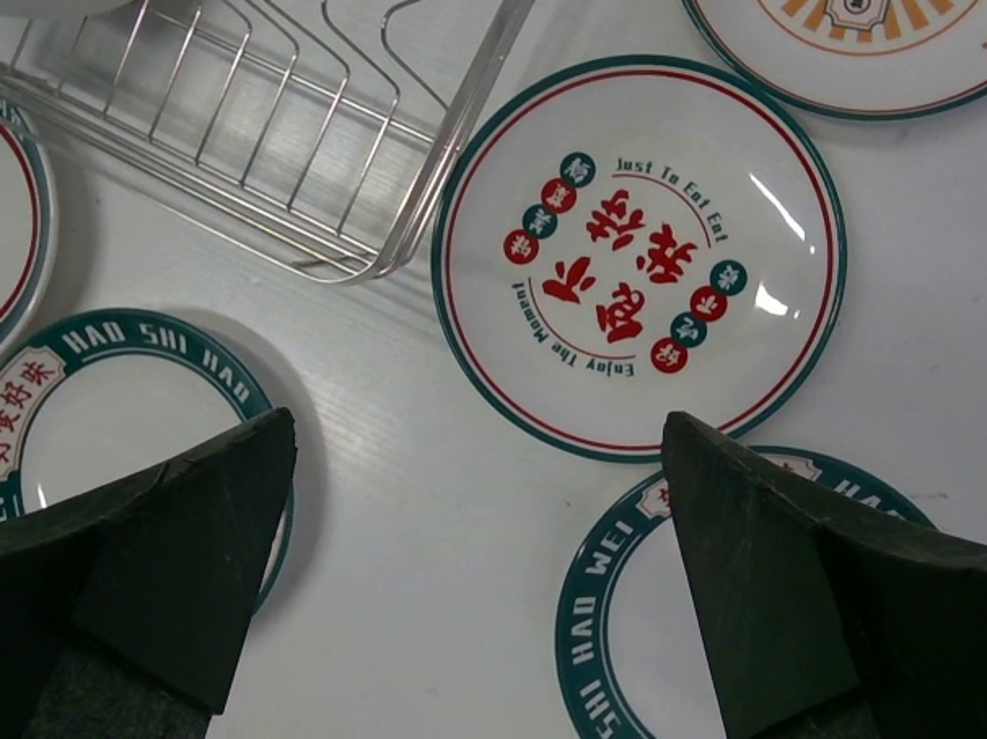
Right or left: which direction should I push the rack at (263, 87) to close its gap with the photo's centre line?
right
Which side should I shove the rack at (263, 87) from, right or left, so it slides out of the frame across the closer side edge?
right
